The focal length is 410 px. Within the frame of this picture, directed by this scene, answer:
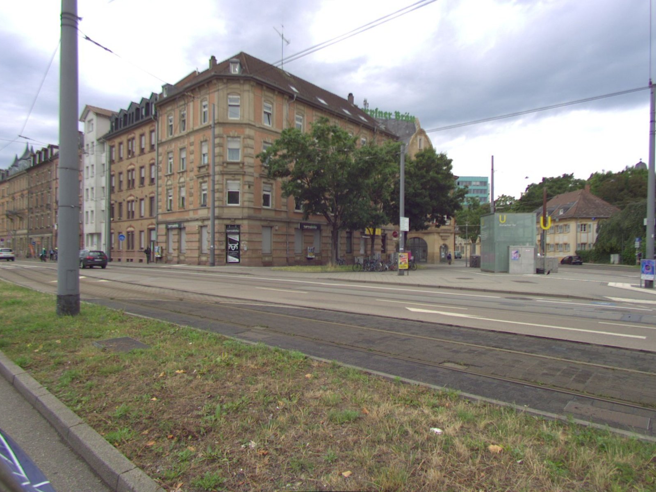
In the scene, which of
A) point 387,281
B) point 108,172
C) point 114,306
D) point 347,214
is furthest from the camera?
point 108,172

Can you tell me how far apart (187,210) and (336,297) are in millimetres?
27208

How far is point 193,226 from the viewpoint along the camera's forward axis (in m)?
36.2

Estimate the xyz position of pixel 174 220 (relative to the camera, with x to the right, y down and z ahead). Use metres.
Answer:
(-14.45, -2.32, 38.58)

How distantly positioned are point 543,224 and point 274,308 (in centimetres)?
2913

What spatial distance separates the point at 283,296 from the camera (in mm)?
13778

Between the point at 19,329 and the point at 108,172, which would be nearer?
the point at 19,329

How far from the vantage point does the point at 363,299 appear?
13219 millimetres

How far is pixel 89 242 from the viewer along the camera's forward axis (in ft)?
171

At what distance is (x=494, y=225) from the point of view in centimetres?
2832

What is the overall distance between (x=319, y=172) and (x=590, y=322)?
2212 centimetres

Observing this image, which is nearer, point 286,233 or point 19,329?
point 19,329

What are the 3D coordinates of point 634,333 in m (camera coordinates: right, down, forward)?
(5.80, 1.60, 7.69)

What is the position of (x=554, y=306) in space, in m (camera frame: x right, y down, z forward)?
(6.60, 1.72, 11.87)

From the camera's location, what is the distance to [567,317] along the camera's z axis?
31.9 ft

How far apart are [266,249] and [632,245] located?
50.5m

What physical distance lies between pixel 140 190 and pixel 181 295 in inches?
1327

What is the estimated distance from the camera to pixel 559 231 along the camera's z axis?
71948mm

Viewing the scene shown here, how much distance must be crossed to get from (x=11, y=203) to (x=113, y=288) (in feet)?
269

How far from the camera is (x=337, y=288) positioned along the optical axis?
17256mm

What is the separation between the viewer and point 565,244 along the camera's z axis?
7023cm

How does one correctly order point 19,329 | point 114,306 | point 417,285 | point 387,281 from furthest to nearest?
point 387,281
point 417,285
point 114,306
point 19,329

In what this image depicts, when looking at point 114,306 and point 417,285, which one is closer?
point 114,306
